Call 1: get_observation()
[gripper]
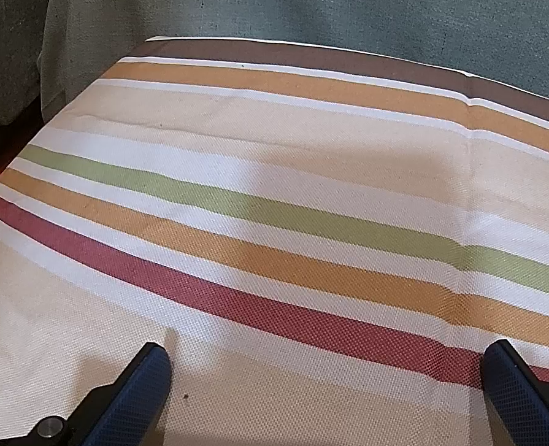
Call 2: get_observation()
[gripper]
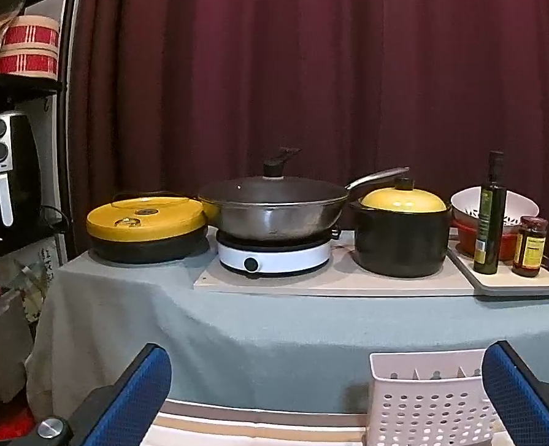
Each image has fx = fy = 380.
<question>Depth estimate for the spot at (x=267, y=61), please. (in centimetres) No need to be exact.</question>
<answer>110 cm</answer>
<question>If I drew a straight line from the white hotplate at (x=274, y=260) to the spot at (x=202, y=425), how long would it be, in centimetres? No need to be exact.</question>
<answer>35 cm</answer>
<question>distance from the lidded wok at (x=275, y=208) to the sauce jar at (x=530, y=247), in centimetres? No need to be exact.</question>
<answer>56 cm</answer>
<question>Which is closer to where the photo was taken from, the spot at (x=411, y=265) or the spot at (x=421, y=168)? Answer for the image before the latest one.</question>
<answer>The spot at (x=411, y=265)</answer>
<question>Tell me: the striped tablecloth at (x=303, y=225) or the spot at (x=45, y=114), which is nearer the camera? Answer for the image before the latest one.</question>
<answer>The striped tablecloth at (x=303, y=225)</answer>
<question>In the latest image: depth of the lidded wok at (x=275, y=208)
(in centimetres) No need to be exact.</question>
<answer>72 cm</answer>
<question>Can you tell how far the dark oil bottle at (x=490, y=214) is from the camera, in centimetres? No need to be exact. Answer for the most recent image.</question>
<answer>71 cm</answer>
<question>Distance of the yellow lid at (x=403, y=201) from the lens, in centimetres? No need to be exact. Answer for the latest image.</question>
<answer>75 cm</answer>
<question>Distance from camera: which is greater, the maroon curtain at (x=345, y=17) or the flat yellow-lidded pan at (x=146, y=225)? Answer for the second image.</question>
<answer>The maroon curtain</answer>
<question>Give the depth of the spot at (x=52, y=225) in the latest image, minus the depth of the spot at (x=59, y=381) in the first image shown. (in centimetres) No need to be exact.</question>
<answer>85 cm</answer>
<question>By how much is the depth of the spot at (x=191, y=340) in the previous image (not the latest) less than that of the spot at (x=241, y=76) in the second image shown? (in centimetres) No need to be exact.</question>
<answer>100 cm</answer>
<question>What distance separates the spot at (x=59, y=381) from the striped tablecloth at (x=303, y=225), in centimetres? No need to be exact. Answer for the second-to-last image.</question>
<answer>11 cm</answer>
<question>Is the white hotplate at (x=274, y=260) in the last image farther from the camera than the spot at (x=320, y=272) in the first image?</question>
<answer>Yes</answer>
